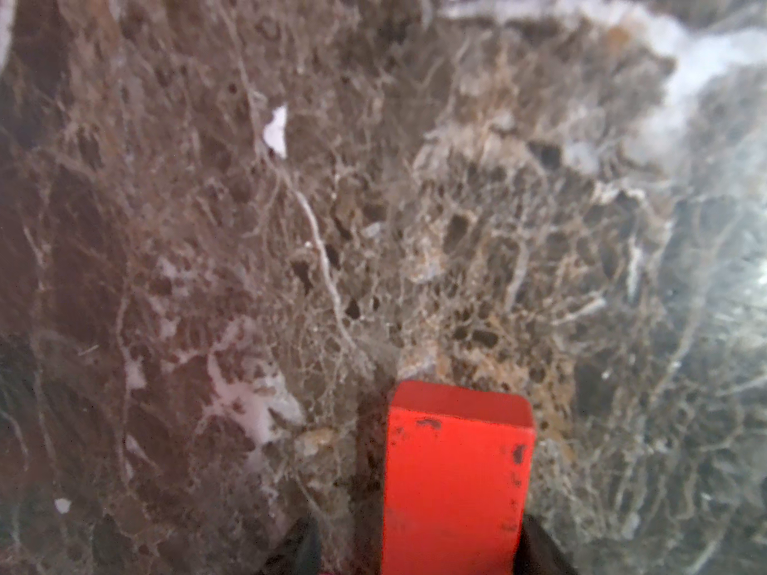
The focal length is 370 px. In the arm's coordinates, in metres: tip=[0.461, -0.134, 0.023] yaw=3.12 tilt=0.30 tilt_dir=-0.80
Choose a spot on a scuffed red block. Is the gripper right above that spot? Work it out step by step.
Scuffed red block: at (455, 462)
Spot straight below the gripper: (414, 535)
Offset right in the image ≈ 0.011 m
Offset up in the image ≈ 0.028 m
Image right, in the arm's axes = (cos(yaw), sin(yaw)) = (cos(3.12), sin(3.12)) = (-1.000, 0.022)
Image up, in the arm's axes = (-sin(yaw), cos(yaw)) = (-0.022, -1.000)
Move = offset right × image right + offset up × image up = 0.011 × (-1.000, 0.022) + 0.028 × (-0.022, -1.000) = (-0.012, -0.028) m
New position = tip + move = (0.461, -0.134) + (-0.012, -0.028) = (0.449, -0.162) m
Distance to move = √((-0.012)² + (-0.028)²) = 0.030 m
Lined up (within 0.02 m)? 0.030 ≥ 0.02, so no
